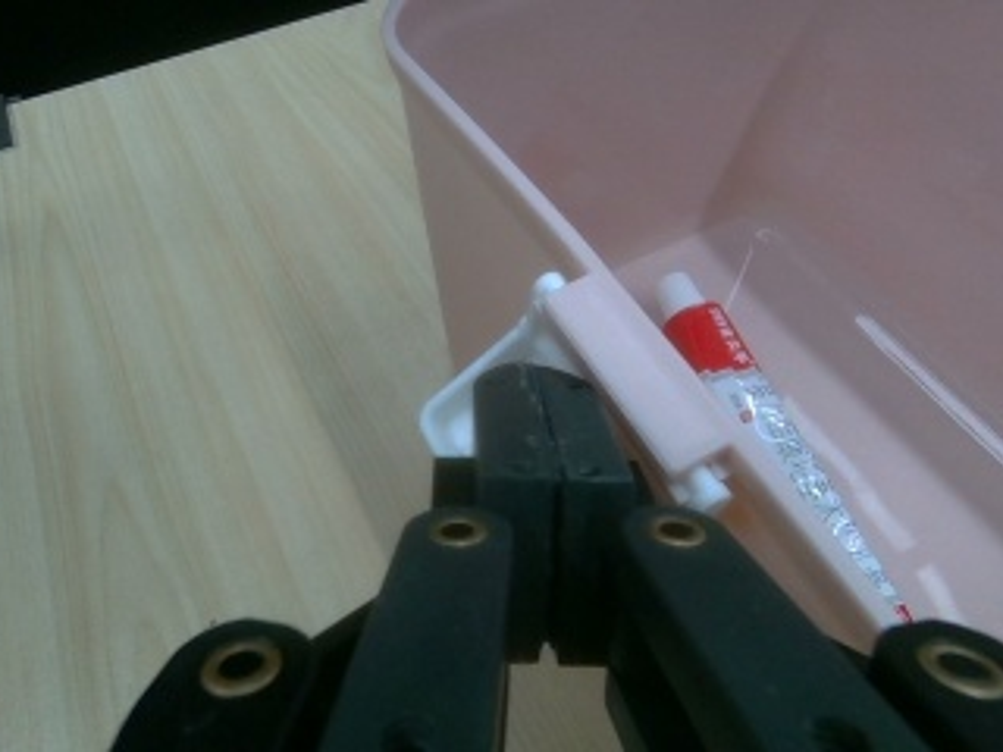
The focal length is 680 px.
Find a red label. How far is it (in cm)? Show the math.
Location: (703, 336)
Edge pixels: (687, 310), (724, 368)
Size in pixels = sqrt((724 - 687)^2 + (368 - 310)^2) = 69 px
Actual size: about 2.3 cm
Depth = focal length * actual size / size in pixels = 680 * 2.3 / 69 = 22.7 cm
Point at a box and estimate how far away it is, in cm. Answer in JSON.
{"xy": [857, 158], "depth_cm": 22.9}
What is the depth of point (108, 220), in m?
0.291
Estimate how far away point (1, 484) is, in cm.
22.4
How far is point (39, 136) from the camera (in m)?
0.324
